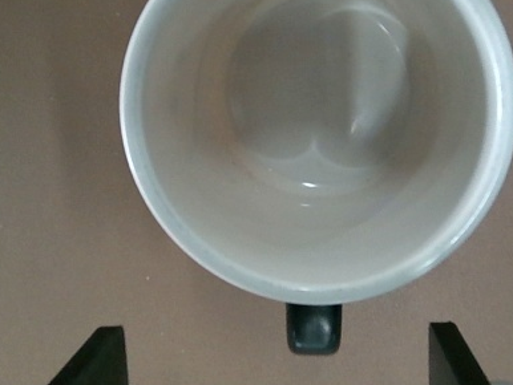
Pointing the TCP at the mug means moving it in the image up.
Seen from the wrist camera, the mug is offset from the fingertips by 14 mm right.
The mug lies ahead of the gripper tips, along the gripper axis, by 52 mm.
